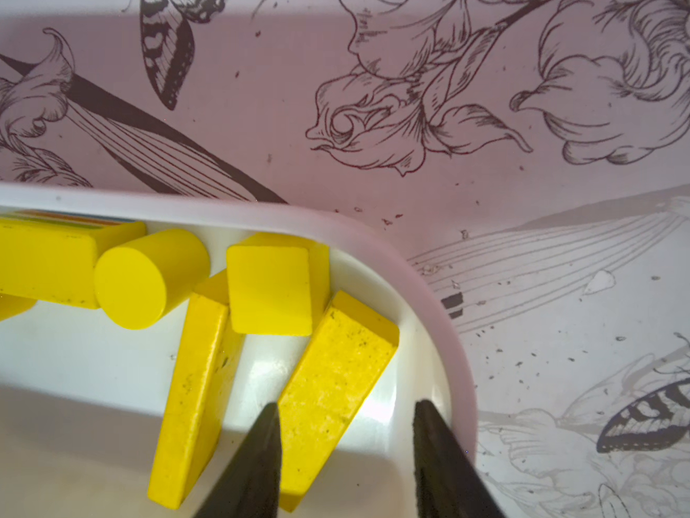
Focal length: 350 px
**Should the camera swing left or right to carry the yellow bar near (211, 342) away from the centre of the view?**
right

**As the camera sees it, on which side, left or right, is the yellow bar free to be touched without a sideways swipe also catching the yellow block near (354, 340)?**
left

